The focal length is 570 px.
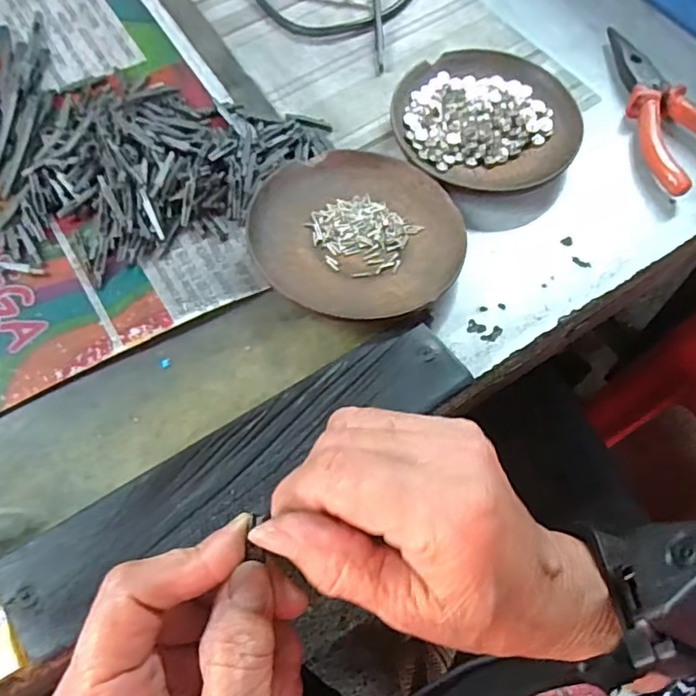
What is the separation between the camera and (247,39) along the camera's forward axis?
42.8 centimetres

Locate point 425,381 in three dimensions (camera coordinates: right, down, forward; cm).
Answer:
(4.0, 1.9, 27.7)

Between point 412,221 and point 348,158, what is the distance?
5.3 cm

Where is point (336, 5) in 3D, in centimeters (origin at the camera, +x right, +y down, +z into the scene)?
(-0.4, -23.6, 44.5)

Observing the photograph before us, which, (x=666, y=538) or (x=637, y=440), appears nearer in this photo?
(x=666, y=538)

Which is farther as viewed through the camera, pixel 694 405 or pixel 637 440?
pixel 637 440

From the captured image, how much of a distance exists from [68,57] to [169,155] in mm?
134

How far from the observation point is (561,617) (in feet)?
0.583

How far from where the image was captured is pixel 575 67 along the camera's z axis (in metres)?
0.411

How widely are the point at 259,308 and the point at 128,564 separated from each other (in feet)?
0.564

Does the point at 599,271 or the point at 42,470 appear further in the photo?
the point at 599,271

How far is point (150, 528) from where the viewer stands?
247mm

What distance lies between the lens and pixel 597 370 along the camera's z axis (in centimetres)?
92.9

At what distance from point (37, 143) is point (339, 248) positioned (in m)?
0.188

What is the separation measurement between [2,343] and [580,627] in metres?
0.303

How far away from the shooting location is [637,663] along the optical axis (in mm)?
170

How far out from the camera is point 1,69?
1.332ft

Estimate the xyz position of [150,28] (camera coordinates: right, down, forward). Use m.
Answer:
(-0.130, -0.209, 0.434)

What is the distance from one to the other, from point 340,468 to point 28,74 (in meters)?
0.369

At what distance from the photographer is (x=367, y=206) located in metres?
0.338

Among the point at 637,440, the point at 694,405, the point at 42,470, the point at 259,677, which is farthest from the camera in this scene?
the point at 637,440

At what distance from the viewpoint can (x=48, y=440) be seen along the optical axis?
0.279 metres

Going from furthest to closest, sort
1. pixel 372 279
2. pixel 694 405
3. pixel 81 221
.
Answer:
pixel 694 405 → pixel 81 221 → pixel 372 279
